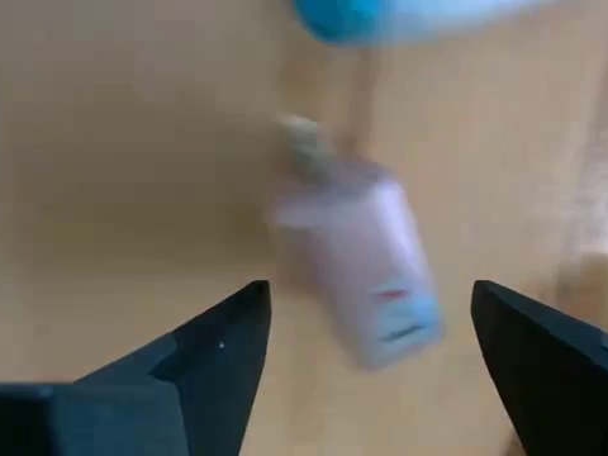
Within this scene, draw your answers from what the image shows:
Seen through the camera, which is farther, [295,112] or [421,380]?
[421,380]

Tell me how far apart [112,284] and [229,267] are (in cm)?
3.1

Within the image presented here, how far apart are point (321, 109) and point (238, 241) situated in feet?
0.141

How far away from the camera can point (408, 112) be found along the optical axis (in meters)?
0.116

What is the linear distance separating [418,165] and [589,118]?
64mm

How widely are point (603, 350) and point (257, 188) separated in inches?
3.39

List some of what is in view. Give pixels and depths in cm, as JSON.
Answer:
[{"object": "small bottle", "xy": [356, 274], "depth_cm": 8.0}]

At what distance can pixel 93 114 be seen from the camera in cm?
10.1

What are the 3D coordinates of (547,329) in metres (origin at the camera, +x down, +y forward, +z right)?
(0.019, 0.072, 0.045)

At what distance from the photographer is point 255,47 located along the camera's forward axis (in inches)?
4.06

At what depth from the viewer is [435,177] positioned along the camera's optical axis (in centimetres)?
12.5

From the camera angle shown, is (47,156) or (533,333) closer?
(533,333)

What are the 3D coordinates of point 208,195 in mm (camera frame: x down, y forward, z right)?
(-9, 112, -25)

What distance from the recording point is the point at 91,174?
10.5cm

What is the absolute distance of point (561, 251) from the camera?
0.475 feet

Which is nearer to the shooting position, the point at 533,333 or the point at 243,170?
the point at 533,333

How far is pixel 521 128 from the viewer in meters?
0.126

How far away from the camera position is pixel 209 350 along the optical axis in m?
0.068
